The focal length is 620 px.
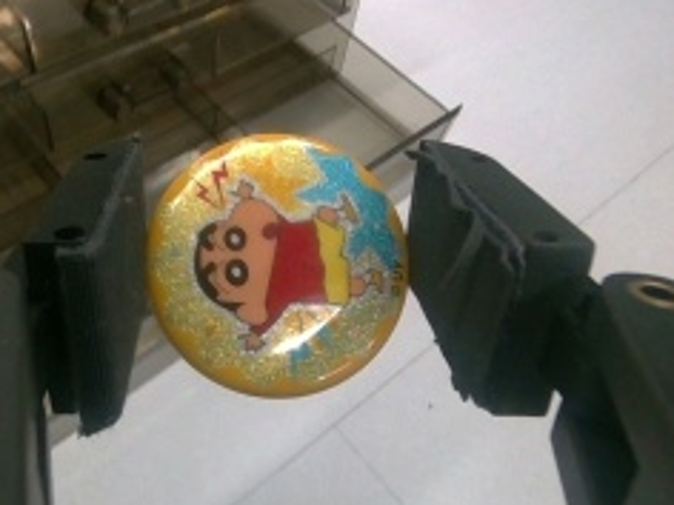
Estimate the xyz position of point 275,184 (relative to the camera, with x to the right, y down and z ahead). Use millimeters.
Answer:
(-11, -12, 106)

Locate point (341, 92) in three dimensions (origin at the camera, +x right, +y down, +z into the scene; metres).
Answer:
(0.001, -0.075, 0.296)

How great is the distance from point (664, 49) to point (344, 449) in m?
0.310

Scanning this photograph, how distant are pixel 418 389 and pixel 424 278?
121 mm

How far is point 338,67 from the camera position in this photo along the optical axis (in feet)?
0.965

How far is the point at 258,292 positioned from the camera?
103 millimetres

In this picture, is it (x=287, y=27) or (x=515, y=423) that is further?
(x=287, y=27)

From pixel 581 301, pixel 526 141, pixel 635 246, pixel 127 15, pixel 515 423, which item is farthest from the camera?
pixel 526 141

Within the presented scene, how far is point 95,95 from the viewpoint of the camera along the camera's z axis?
0.195 metres

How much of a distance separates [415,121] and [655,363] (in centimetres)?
22.4

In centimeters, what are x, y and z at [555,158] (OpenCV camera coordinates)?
(10.0, -4.4, 30.8)

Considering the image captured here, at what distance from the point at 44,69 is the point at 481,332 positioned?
0.489 feet

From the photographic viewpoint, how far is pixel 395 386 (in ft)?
0.723

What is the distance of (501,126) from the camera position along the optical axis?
0.313m

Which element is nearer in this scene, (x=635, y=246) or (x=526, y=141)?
(x=635, y=246)

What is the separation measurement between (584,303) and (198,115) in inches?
7.43

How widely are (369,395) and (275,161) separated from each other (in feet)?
0.423

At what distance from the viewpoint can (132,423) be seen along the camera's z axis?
0.190m

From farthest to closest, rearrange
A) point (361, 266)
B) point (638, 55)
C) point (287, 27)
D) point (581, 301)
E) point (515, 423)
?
point (638, 55), point (287, 27), point (515, 423), point (361, 266), point (581, 301)

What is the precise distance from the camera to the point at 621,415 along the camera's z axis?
0.236 ft

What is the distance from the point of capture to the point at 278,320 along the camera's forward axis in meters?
0.103

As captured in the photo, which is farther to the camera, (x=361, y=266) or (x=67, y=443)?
(x=67, y=443)

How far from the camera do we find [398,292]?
111 millimetres
